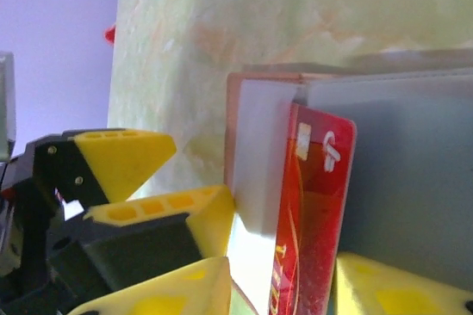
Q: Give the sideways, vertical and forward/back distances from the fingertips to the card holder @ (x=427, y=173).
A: 37 mm right / 28 mm up / 5 mm forward
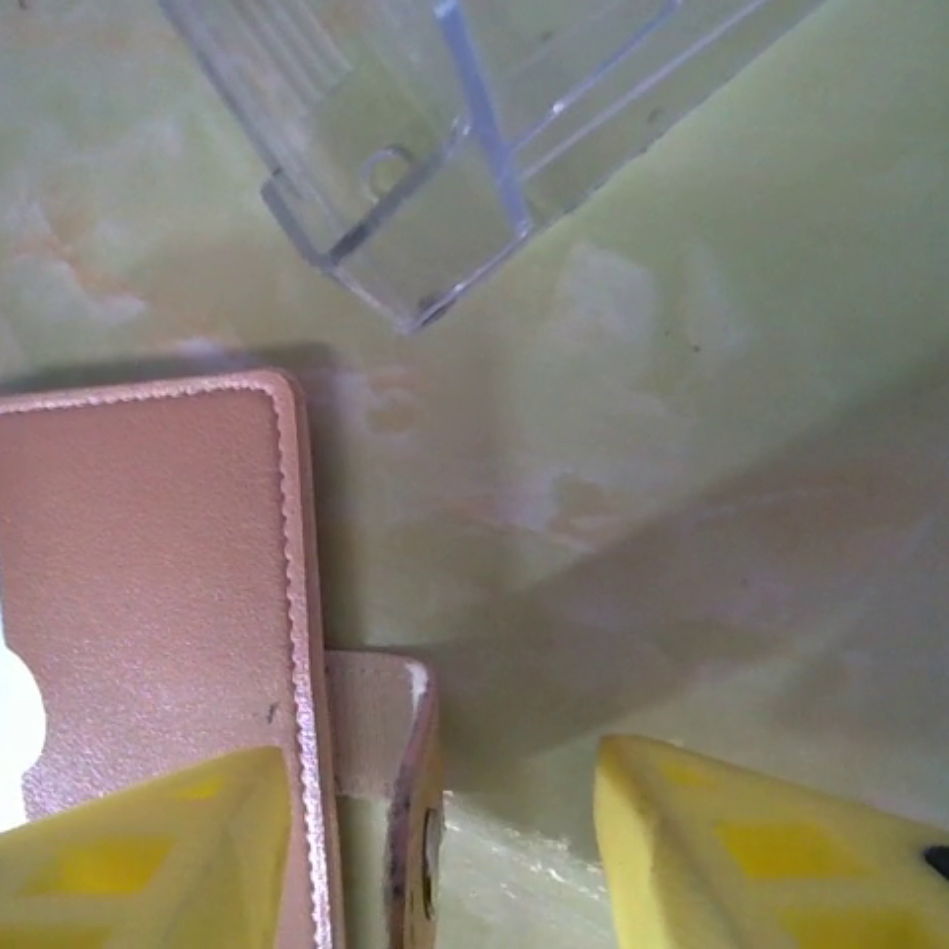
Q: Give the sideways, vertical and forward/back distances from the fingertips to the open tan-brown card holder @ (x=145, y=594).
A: 45 mm left / 7 mm up / 30 mm forward
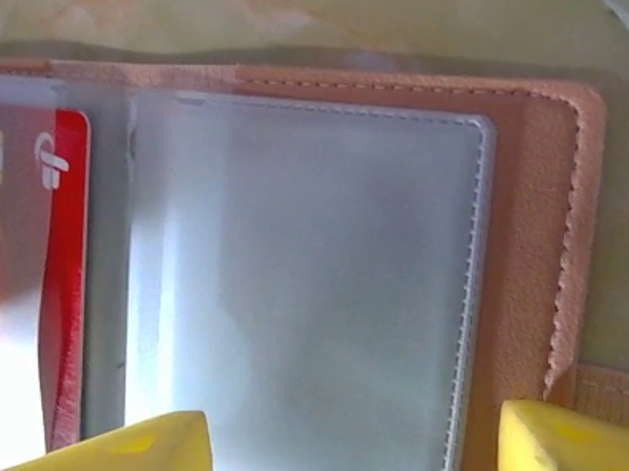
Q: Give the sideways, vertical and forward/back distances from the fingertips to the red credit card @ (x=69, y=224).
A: 56 mm left / 15 mm up / 40 mm forward
